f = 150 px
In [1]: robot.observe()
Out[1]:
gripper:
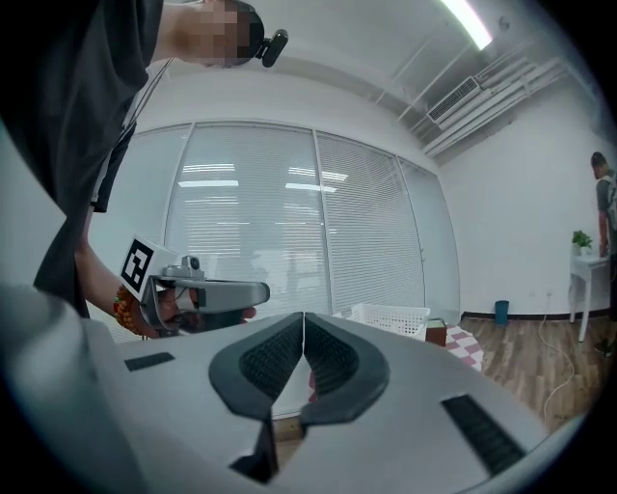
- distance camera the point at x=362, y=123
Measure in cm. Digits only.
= 143.7
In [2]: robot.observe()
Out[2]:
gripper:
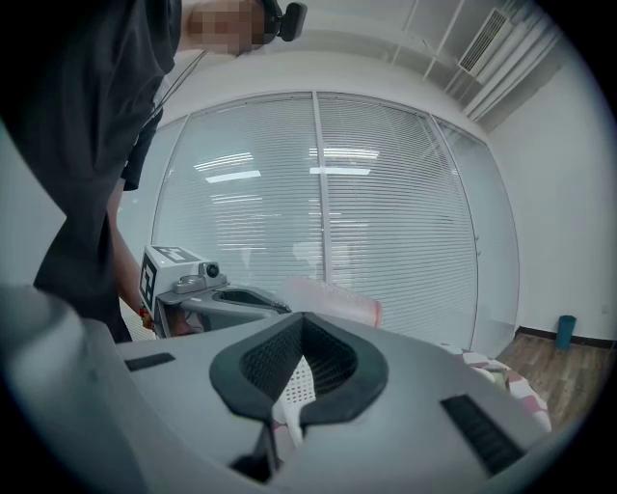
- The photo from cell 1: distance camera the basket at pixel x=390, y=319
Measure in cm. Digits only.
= 59.4
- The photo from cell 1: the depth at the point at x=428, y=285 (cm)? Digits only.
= 126.8
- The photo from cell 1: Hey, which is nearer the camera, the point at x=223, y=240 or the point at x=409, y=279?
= point at x=223, y=240
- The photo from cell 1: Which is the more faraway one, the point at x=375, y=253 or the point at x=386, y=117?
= point at x=386, y=117
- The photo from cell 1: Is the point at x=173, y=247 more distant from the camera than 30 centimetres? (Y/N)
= Y
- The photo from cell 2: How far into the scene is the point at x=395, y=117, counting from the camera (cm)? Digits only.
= 83.3
